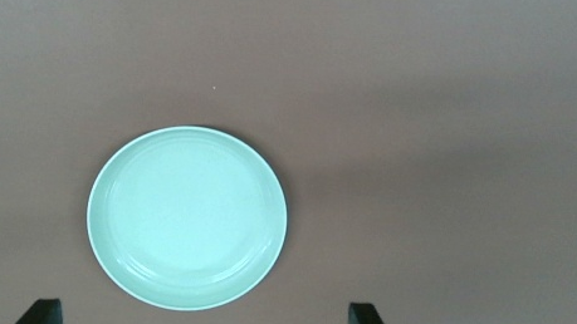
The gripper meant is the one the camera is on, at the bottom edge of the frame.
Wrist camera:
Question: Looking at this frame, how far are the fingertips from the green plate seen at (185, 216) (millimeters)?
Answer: about 344 millimeters

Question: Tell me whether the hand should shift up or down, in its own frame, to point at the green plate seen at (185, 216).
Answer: down

